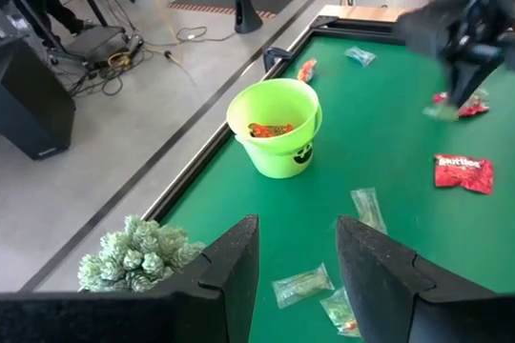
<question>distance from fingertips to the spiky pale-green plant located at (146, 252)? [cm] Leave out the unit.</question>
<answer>29.0</answer>
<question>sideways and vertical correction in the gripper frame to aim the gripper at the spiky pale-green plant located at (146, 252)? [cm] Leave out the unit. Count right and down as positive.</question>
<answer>(-15.2, 14.6)</answer>
